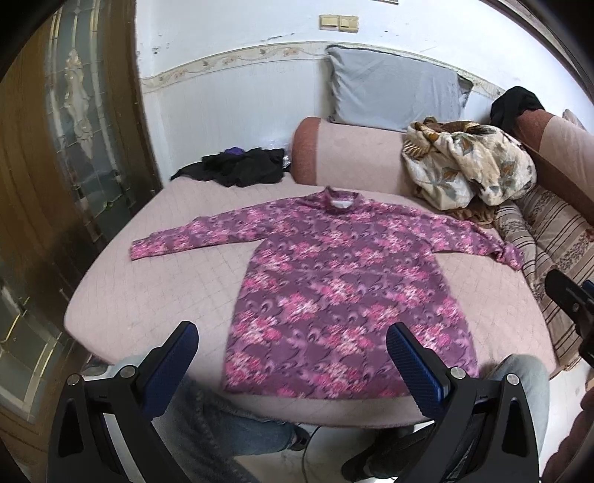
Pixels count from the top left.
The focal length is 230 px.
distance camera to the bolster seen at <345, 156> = 0.763 metres
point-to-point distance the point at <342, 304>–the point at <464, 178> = 0.625 metres
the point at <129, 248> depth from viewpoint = 0.545 metres
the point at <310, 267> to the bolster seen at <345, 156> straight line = 0.526 metres
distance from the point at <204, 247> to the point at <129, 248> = 0.259 metres
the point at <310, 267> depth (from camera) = 0.438 metres
